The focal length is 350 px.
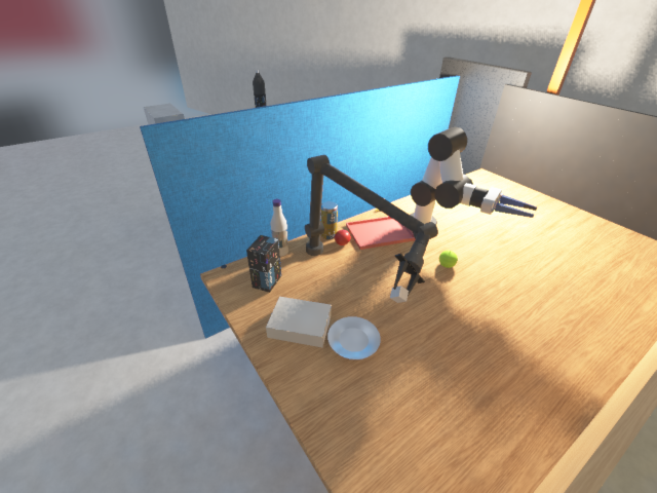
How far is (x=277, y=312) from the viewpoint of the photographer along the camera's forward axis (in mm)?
1061

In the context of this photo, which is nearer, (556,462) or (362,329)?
(556,462)

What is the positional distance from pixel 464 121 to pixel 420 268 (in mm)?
1477

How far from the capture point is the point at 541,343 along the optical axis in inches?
41.17

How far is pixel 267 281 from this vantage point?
1.170 metres

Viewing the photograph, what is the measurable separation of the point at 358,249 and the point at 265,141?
0.618 metres

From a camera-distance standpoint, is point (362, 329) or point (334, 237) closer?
point (362, 329)

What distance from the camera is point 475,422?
0.851 metres

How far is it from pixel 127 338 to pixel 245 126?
4.356ft

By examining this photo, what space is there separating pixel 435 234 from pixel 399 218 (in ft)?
0.414

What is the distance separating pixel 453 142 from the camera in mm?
1235

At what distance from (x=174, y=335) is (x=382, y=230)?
4.202 ft

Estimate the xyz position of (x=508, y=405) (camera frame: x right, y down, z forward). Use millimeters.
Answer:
(464, 408, 889)

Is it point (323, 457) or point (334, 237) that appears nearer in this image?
point (323, 457)

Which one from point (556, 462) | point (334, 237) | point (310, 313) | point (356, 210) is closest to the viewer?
point (556, 462)

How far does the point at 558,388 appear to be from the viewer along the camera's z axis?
92.8cm

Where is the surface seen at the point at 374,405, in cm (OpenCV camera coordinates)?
(11.7, 40.6, 88.3)

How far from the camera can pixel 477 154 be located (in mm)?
2095

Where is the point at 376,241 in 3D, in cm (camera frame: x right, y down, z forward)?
(20.0, -1.9, 144.5)

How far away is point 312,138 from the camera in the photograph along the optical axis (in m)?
1.628

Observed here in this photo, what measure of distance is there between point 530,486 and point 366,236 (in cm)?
95.7

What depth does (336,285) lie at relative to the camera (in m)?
1.236

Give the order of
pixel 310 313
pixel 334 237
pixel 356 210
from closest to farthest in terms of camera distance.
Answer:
pixel 310 313, pixel 334 237, pixel 356 210
